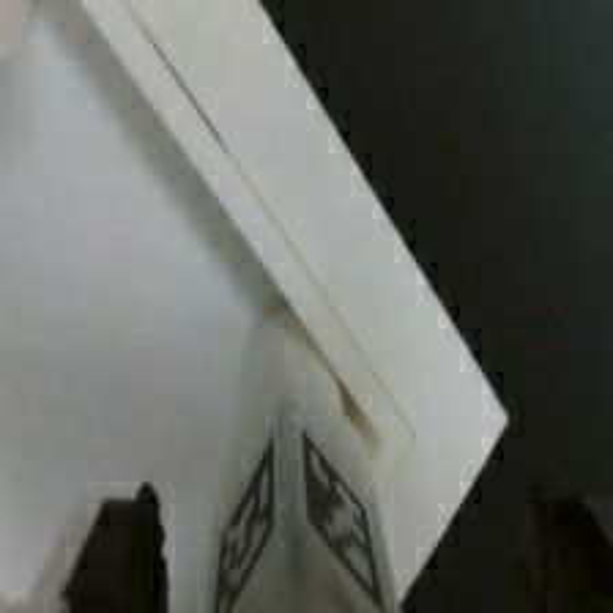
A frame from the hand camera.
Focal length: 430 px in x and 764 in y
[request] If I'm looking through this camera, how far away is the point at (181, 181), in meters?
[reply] 0.14 meters
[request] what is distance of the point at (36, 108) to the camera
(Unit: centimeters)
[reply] 13 centimeters
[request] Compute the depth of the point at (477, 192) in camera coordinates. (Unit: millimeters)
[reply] 146 millimeters
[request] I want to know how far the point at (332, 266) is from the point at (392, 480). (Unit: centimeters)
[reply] 4 centimeters
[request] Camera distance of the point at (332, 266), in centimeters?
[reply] 12 centimeters
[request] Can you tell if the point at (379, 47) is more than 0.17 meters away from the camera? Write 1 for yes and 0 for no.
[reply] 0
